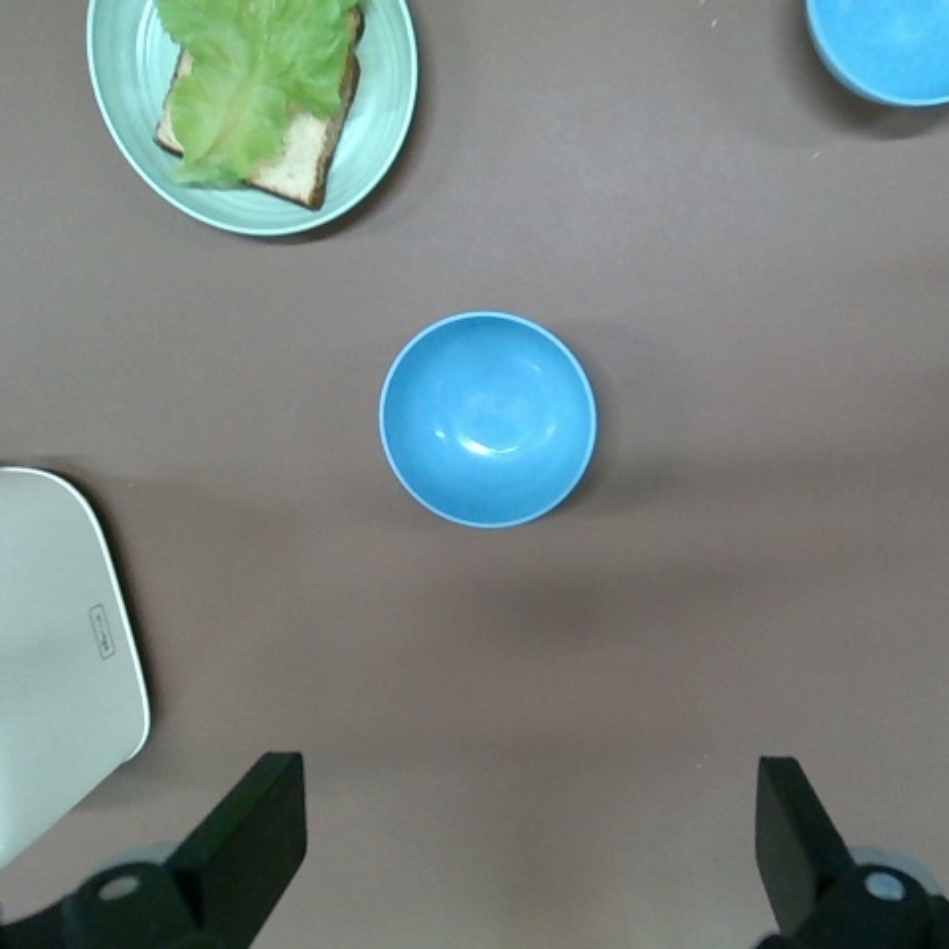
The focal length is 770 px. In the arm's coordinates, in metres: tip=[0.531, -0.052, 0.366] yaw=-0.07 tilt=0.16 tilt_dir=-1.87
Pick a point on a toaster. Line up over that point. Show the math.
Toaster: at (48, 712)
Spot straight below the gripper: (585, 455)
Gap right in the picture ≈ -0.329 m
Gap up in the picture ≈ -0.141 m
Picture right, in the arm's axes = (cos(yaw), sin(yaw)) = (cos(-0.07), sin(-0.07)) = (0.998, -0.070)
Picture up, in the arm's axes = (-sin(yaw), cos(yaw)) = (0.070, 0.998)
Move = gap right × picture right + gap up × picture up = -0.329 × (0.998, -0.070) + (-0.141) × (0.070, 0.998) = (-0.338, -0.118) m
Target = tip + move = (0.531, -0.052) + (-0.338, -0.118) = (0.193, -0.170) m
Distance to move = √((-0.338)² + (-0.118)²) = 0.358 m
Lined up to begin with (within 0.02 m)? 0.358 ≥ 0.02, so no
